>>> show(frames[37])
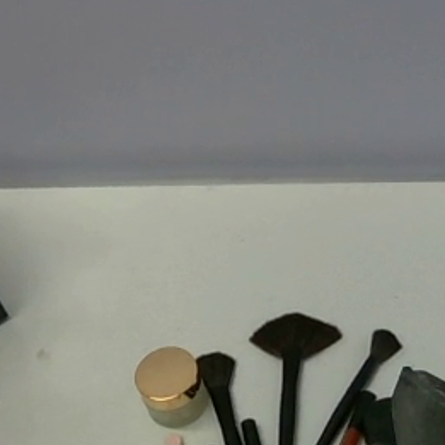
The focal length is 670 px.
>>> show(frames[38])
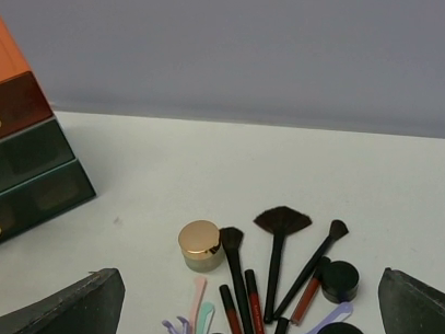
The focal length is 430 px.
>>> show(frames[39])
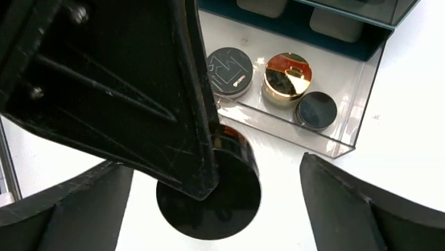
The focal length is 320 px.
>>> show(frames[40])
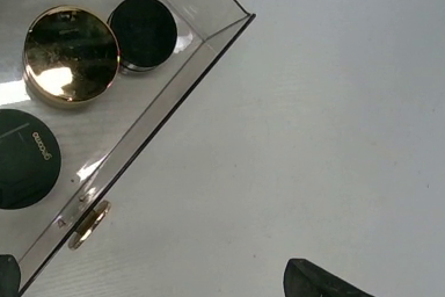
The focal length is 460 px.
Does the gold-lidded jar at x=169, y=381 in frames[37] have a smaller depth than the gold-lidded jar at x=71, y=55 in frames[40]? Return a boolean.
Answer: False
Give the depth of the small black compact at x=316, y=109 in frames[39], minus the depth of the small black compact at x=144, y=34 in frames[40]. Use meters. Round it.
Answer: 0.08 m.
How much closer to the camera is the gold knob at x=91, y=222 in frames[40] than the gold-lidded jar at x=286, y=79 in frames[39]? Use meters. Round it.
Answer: 0.09 m.
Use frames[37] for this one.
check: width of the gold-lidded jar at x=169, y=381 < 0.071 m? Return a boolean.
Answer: True
